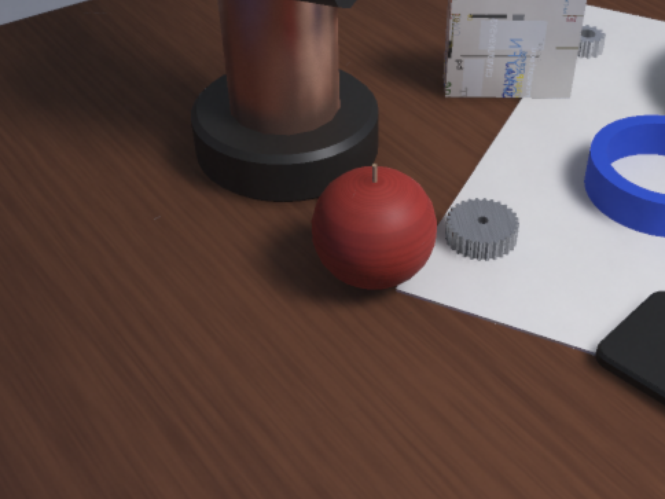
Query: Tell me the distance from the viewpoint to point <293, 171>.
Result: 56.2 centimetres, roughly.
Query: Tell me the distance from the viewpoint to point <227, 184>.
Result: 58.3 centimetres, roughly.
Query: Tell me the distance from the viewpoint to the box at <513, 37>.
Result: 63.3 centimetres, roughly.
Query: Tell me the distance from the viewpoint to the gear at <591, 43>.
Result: 69.4 centimetres, roughly.
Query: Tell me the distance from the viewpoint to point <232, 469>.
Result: 43.1 centimetres, roughly.
